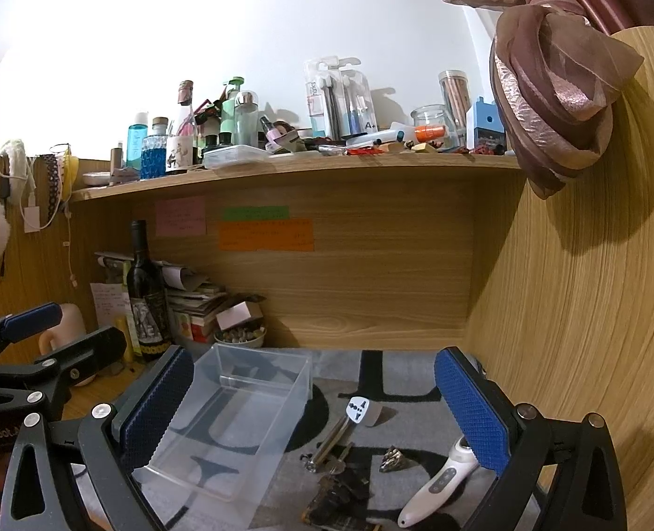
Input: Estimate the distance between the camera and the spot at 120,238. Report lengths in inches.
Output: 22.2
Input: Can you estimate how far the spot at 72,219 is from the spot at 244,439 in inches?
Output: 20.6
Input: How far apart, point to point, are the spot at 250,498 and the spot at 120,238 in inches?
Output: 24.8
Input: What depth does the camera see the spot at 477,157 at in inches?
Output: 11.4
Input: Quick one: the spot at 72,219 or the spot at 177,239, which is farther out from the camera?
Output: spot at 177,239
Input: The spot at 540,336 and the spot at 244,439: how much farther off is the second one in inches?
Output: 2.1
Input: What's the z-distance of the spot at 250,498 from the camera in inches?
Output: 7.8
